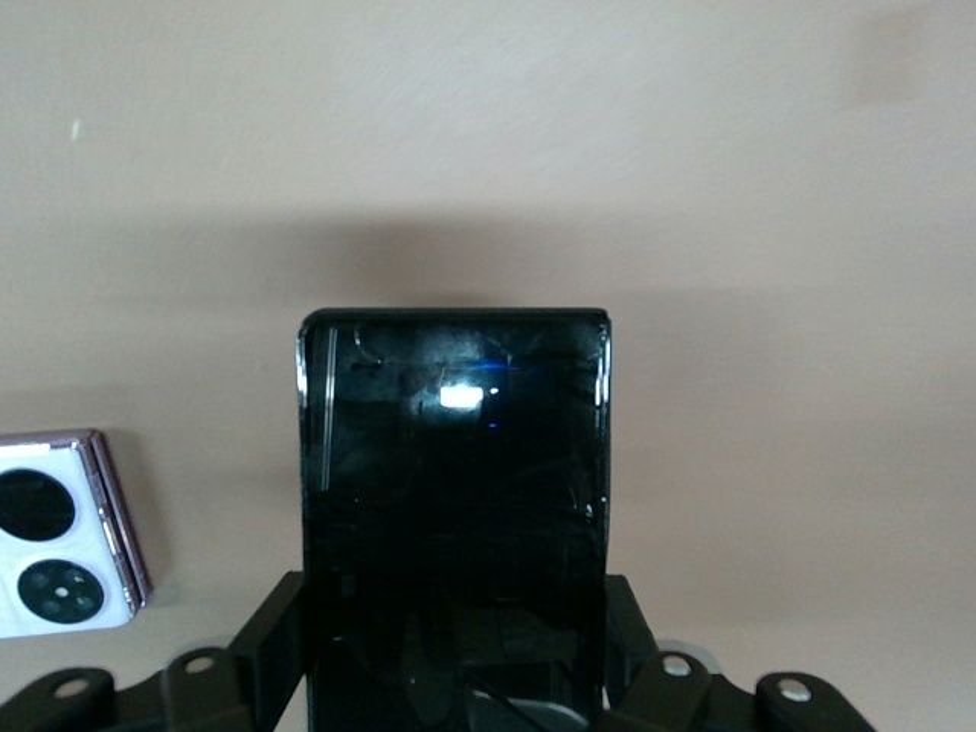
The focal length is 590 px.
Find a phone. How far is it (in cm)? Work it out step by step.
Position in the image: (455, 426)
Edge pixels: (304, 520), (607, 520)
Apparent size = 607 − 304 = 303 px
True size ≈ 7.0 cm
Distance = focal length × true size ÷ apparent size = 590 × 7.0 ÷ 303 = 13.6 cm
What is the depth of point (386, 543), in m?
0.14
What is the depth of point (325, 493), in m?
0.13
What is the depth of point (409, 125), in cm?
20.2
